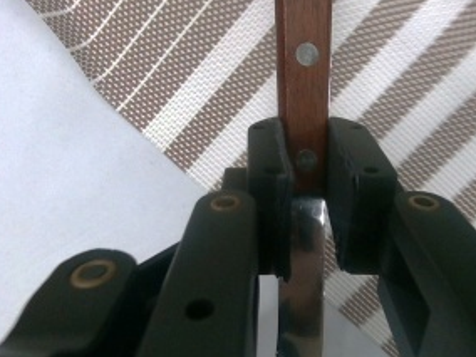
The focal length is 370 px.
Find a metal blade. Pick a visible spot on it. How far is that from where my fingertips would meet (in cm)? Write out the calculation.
Where the fingertips would meet: at (296, 168), depth ≈ 10.8 cm
Metal blade: at (300, 319), depth ≈ 11.0 cm
Forward = object depth - fingertip depth = 11.0 - 10.8 = 0.2 cm
Right of the fingertips ≈ 0.2 cm
Down from the fingertips ≈ 4.5 cm
Straight-line distance = √(forward² + right² + down²) = √(0.2² + 0.2² + 4.5²) = 4.5 cm
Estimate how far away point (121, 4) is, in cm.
13.3
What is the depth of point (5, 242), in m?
0.15
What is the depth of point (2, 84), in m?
0.14
